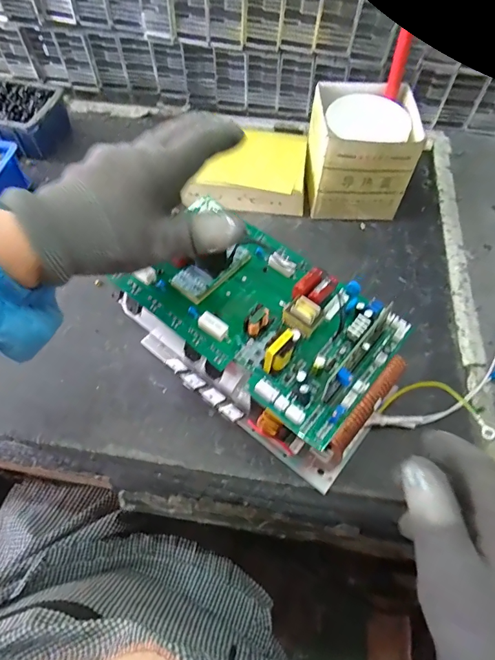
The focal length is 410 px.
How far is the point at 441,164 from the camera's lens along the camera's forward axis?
59.0 cm

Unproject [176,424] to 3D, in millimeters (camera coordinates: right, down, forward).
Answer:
(-66, 87, 375)

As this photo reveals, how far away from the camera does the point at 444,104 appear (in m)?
0.61

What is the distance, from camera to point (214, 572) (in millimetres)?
466

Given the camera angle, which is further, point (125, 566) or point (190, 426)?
point (125, 566)

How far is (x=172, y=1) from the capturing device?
538 millimetres

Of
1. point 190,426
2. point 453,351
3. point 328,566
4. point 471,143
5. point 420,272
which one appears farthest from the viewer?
point 328,566

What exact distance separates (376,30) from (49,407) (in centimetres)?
59.9

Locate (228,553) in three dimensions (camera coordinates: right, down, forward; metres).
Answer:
(-0.047, 0.553, 1.006)

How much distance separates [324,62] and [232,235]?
1.548 feet

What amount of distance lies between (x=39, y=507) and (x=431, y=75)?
2.495 ft

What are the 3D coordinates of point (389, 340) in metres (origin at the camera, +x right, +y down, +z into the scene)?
(0.110, 0.008, 0.315)

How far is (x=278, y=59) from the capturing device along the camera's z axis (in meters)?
0.58

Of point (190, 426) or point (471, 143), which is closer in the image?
point (190, 426)

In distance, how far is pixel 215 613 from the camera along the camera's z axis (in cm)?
44.1

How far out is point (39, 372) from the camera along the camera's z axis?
39.6 centimetres

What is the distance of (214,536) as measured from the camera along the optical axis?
3.290 ft

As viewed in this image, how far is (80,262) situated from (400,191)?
0.39 meters

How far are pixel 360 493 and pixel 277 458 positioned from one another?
7.5cm

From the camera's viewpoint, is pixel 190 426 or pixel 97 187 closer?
pixel 97 187

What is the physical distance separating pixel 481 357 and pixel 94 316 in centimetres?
40.5

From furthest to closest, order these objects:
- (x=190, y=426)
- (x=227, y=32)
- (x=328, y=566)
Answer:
(x=328, y=566) > (x=227, y=32) > (x=190, y=426)

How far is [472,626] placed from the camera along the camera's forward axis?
0.655 feet
